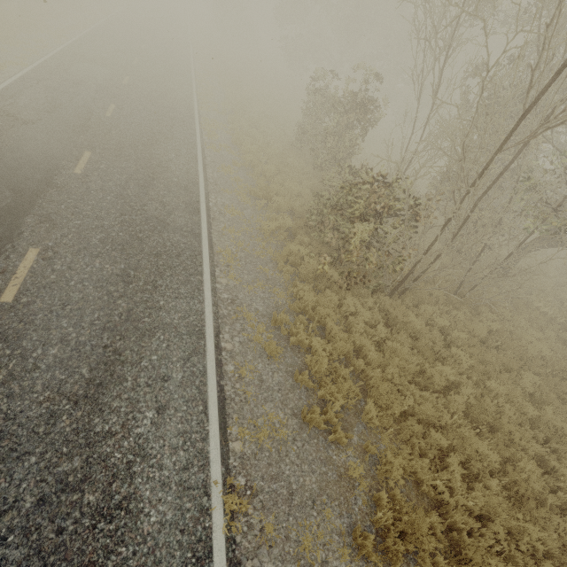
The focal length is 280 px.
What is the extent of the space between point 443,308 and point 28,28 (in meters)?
27.3

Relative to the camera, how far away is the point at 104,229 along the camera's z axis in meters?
7.18

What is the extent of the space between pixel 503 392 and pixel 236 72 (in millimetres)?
31213

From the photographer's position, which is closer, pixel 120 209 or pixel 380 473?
pixel 380 473

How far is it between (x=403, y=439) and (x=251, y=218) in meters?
8.02

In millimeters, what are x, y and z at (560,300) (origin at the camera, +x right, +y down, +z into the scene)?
(13313, 831, 13633)

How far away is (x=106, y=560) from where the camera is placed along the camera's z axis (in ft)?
11.3

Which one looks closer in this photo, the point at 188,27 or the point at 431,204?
the point at 431,204

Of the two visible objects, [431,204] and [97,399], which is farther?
[431,204]

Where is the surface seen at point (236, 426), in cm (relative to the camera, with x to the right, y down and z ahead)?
(-86, 260, 516)

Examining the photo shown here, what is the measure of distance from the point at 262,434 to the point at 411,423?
3.76 m

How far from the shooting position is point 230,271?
7984 millimetres

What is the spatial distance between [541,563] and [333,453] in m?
4.16

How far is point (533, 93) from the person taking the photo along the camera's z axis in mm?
7219

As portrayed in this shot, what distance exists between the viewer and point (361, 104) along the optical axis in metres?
11.7

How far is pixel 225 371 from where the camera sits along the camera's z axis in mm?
5824

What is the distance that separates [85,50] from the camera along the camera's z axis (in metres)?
17.0

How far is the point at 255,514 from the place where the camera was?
4391mm

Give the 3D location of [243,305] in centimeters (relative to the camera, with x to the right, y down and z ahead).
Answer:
(-103, 56, 728)

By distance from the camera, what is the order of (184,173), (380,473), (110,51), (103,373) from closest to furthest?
(103,373) < (380,473) < (184,173) < (110,51)

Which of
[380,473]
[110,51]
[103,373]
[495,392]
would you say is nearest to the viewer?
[103,373]

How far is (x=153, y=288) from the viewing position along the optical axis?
6.48 m
